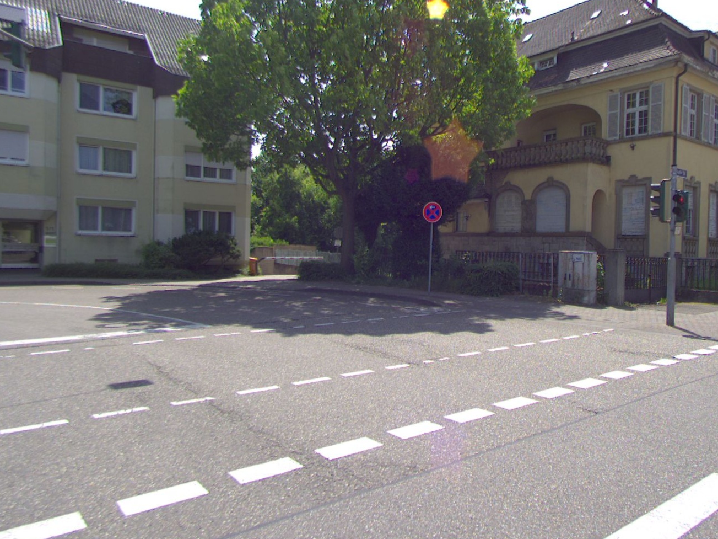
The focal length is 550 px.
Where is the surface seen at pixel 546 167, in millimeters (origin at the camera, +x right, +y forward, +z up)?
(8306, 23444, 4301)

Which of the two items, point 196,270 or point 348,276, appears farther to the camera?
point 196,270

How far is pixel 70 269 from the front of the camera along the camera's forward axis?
23.6 meters

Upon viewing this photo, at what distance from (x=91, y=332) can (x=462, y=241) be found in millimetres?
20026

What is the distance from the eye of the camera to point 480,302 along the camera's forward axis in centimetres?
1580

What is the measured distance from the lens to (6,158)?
23771 mm

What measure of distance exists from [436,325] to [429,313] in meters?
2.28

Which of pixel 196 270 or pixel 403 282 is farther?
pixel 196 270

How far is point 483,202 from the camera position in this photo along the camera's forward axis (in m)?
26.6

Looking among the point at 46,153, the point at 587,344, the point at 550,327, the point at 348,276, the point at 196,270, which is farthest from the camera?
the point at 196,270

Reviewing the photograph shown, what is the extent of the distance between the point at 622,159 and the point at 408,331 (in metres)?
16.3

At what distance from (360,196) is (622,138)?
444 inches

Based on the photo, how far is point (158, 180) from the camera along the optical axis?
27.2 m

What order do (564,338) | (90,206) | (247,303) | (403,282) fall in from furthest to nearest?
(90,206) → (403,282) → (247,303) → (564,338)

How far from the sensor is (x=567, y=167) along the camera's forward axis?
2255 cm

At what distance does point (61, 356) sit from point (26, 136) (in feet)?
63.1

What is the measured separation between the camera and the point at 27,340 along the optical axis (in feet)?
33.0

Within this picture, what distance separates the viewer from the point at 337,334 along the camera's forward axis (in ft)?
34.3

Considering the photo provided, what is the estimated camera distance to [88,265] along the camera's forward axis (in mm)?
23936

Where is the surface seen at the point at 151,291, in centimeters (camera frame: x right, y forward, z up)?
(-706, 1952, -69)

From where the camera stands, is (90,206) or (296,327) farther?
(90,206)

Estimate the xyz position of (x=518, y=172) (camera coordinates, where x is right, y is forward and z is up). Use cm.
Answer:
(742, 2479, 434)

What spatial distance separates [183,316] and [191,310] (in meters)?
1.02
